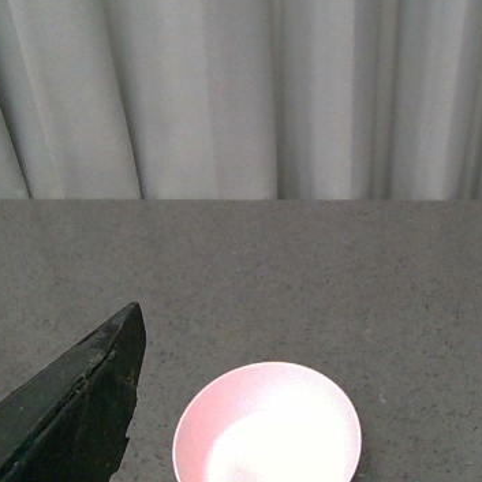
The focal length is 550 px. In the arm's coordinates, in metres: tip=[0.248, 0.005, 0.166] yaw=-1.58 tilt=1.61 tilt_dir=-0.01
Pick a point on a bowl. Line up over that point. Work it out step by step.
Bowl: at (268, 438)
Where the gripper would land: below the picture
Error right in the picture ~ -0.049 m
Error up in the picture ~ 0.191 m
Picture right, in the arm's axes = (cos(yaw), sin(yaw)) = (cos(-1.58), sin(-1.58)) = (-0.009, -1.000)
Picture up, in the arm's axes = (-sin(yaw), cos(yaw)) = (1.000, -0.009)
Move = error right * picture right + error up * picture up = -0.049 * (-0.009, -1.000) + 0.191 * (1.000, -0.009) = (0.191, 0.047) m
Goal = tip + move = (0.248, 0.005) + (0.191, 0.047) = (0.439, 0.052) m
Length of the move = sqrt(0.191**2 + 0.047**2) = 0.197 m
Lined up before moving (within 0.02 m)? 0.197 >= 0.02, so no
